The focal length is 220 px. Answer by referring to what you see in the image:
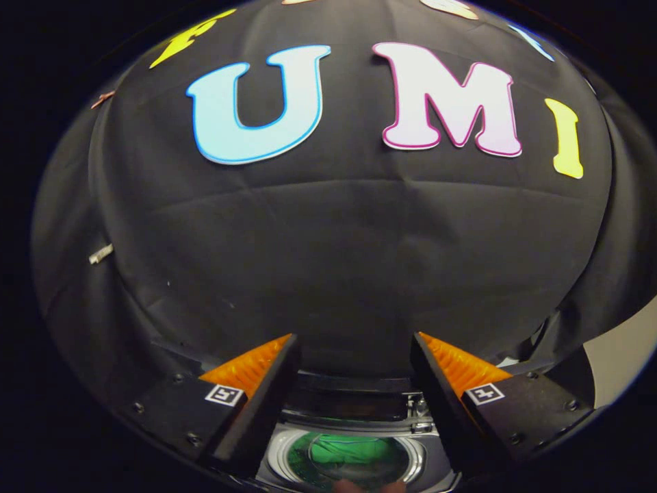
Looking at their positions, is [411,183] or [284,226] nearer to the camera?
[411,183]

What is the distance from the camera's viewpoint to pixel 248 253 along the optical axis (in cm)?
53.1

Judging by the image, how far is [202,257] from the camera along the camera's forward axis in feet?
1.792

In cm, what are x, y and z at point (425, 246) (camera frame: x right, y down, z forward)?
(22.6, -0.1, 49.2)

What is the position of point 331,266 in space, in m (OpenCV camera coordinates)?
(0.007, 0.053, 0.535)

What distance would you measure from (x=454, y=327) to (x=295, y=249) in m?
0.593

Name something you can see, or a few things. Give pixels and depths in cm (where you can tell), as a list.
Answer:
- washing machine [421,428]
- small white tag [100,254]
- black cloth wall [353,259]: 52.2 cm

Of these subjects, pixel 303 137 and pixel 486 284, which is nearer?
pixel 303 137

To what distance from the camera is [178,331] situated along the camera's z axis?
0.698 metres

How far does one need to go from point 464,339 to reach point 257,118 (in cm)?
100.2

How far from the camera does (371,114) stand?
1.176 ft

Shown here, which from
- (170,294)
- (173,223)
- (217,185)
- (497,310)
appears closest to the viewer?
(217,185)

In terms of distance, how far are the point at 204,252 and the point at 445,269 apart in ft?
2.082

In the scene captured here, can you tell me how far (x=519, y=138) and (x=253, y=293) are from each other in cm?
84.5

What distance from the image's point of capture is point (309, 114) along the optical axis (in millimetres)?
366

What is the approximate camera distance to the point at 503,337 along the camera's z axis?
66.9 centimetres

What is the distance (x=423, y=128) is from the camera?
36.1cm

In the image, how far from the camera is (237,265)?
1.806 feet
